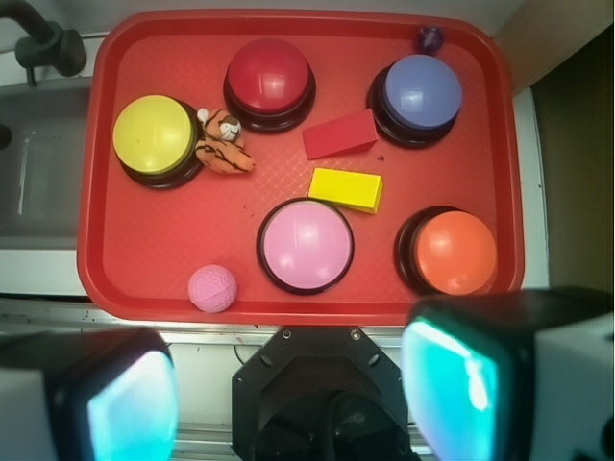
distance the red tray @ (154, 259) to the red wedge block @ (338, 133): 0.208 m.
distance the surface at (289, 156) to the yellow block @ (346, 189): 0.065 m.
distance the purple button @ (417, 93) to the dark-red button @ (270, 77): 0.130 m.
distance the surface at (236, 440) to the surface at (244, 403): 0.031 m.
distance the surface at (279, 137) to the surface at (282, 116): 0.024 m.
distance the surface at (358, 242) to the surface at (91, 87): 0.303 m.
